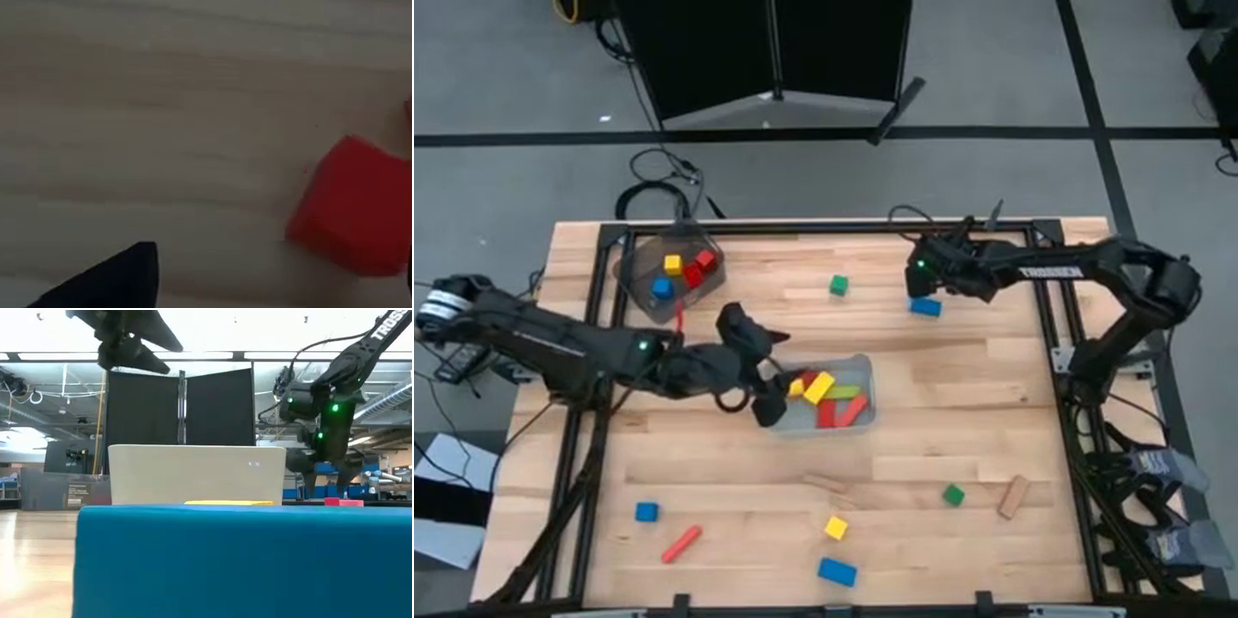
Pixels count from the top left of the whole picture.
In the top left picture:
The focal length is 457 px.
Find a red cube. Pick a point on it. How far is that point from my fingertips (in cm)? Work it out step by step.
Where the fingertips would meet: at (289, 258), depth ≈ 10.9 cm
Red cube: at (365, 205), depth ≈ 12.9 cm
Forward = object depth - fingertip depth = 12.9 - 10.9 = 2.0 cm
Right of the fingertips ≈ 2.4 cm
Down from the fingertips ≈ -1.2 cm
Total distance = sqrt(forward^2 + right^2 + down^2) = sqrt(2.0^2 + 2.4^2 + (-1.2)^2) = 3.3 cm
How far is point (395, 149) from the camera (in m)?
0.163
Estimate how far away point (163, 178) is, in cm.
15.5
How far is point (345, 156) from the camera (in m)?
0.131
